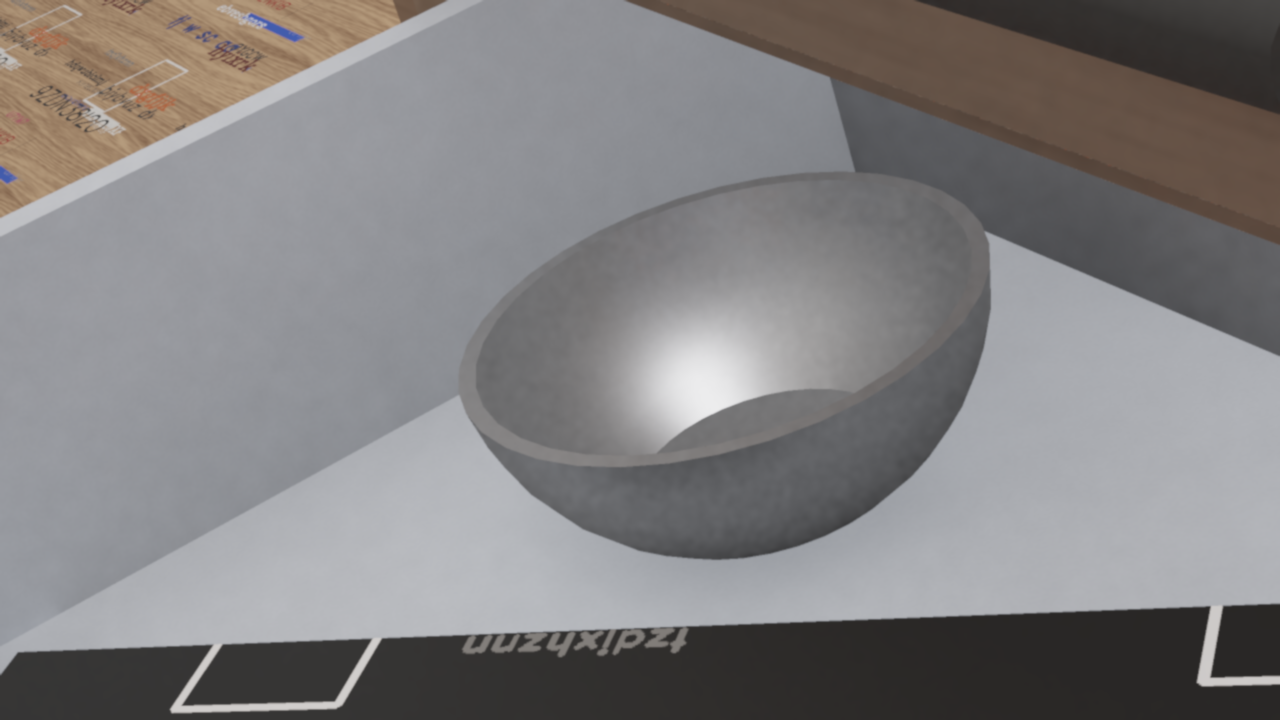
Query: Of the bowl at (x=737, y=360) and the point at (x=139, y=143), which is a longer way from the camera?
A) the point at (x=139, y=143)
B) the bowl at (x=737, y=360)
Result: A
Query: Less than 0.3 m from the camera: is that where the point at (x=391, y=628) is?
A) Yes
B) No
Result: B
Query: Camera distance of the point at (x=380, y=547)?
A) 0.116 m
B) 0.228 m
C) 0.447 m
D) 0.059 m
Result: C
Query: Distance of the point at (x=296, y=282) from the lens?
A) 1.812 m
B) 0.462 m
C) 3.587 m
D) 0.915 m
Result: B
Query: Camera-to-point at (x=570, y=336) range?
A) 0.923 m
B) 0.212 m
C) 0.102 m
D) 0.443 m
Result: D
